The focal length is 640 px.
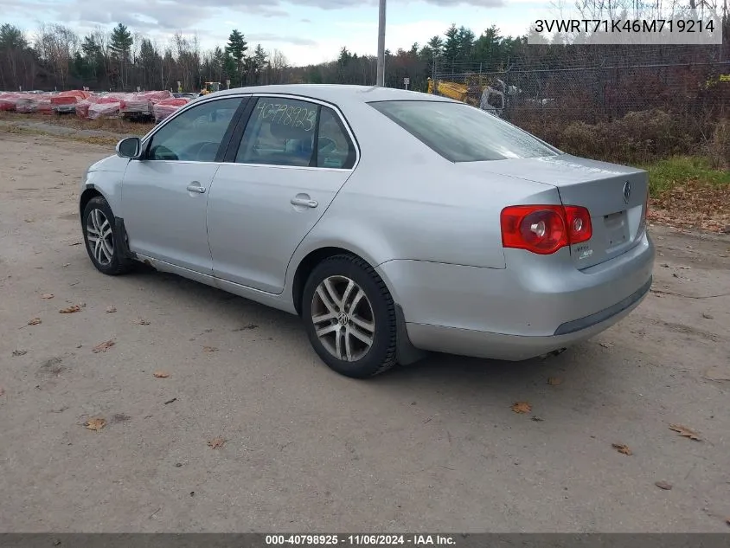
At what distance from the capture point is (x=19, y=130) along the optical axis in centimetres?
2446

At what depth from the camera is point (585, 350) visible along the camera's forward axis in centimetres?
426

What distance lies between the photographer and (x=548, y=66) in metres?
16.6

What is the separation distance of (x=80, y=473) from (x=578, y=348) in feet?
10.1

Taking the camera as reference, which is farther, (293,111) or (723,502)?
(293,111)

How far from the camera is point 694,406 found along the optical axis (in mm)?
3527

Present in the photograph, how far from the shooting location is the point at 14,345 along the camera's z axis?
13.9 ft

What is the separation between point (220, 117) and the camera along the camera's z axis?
15.3ft

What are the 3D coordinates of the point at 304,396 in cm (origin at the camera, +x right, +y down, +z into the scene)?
(-34, 69, 361)

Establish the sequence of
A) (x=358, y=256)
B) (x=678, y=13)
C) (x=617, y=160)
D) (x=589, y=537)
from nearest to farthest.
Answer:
(x=589, y=537) < (x=358, y=256) < (x=617, y=160) < (x=678, y=13)

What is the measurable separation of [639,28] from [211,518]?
62.4ft

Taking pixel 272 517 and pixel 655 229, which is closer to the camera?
pixel 272 517

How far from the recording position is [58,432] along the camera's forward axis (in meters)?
3.18

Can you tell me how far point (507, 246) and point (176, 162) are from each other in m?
2.86

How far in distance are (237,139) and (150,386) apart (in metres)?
1.79

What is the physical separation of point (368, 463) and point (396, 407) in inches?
22.5

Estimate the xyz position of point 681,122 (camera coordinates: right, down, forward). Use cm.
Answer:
(654, -312, 1322)

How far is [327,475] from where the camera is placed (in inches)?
113

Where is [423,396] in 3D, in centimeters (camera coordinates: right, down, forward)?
(33, 69, 362)

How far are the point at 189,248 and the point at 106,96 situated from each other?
33590 mm

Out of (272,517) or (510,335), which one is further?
(510,335)

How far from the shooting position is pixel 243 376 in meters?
3.85

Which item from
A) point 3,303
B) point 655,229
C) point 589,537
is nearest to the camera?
point 589,537
